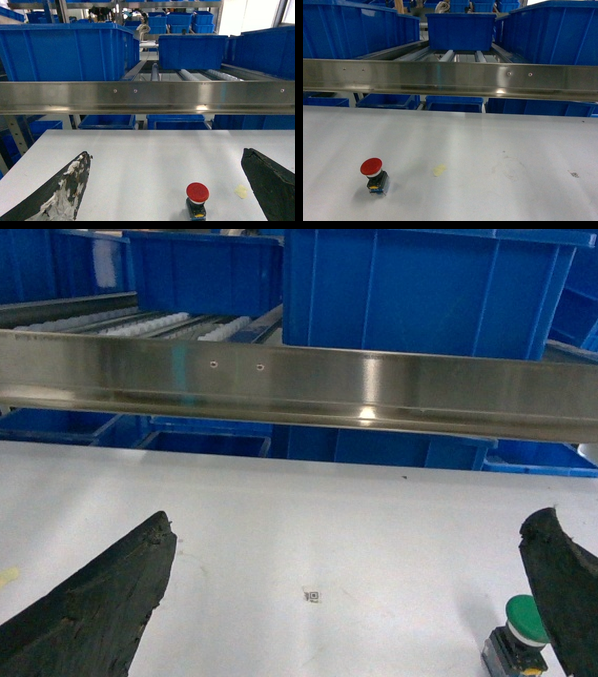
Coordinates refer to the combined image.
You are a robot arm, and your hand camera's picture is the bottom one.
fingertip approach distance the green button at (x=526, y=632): 4.6 in
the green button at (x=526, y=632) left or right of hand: right
